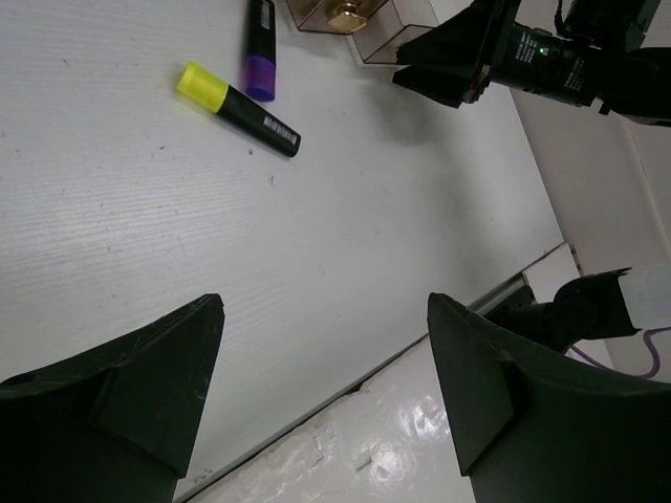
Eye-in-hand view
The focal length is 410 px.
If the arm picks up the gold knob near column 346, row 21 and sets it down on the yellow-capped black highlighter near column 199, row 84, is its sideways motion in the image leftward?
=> yes
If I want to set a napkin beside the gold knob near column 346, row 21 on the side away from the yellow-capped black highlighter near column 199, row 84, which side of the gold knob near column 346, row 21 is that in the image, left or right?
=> right
